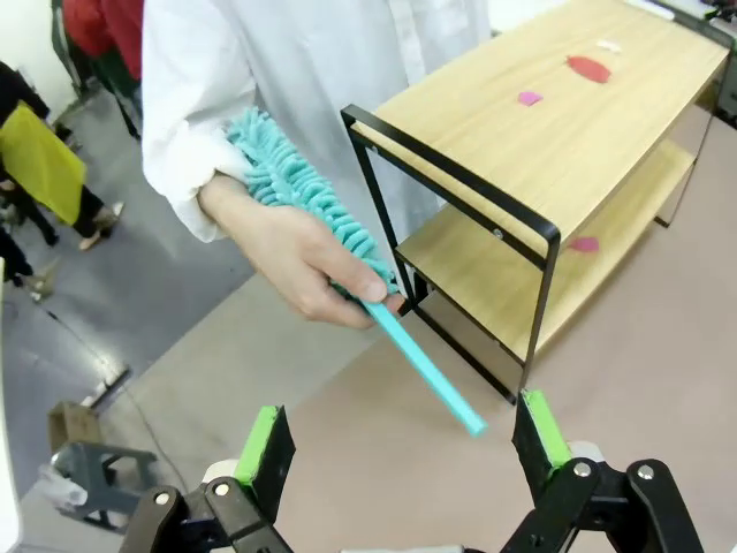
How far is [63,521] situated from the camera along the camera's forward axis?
58.58 inches

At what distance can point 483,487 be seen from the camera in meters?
0.470

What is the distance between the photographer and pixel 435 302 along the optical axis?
62.5 cm

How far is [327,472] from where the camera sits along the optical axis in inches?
20.90

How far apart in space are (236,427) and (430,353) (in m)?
1.321

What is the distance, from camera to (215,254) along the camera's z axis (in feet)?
7.254

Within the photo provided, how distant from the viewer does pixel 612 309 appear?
53.9 centimetres

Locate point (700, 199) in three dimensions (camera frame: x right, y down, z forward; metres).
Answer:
(0.587, -0.149, 0.576)

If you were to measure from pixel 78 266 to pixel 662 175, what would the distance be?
3.380m

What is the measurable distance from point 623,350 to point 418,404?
0.298 metres

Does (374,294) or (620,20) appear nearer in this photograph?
(374,294)

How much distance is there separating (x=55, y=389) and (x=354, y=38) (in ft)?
8.904

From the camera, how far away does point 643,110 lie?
0.269 m

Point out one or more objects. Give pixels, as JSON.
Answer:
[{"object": "slim plastic handle", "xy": [426, 369]}]

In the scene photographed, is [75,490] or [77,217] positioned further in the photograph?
[77,217]

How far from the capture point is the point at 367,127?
32.3 cm

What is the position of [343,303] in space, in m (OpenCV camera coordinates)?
(-0.022, 0.015, 0.309)

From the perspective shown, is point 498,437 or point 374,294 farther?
point 498,437
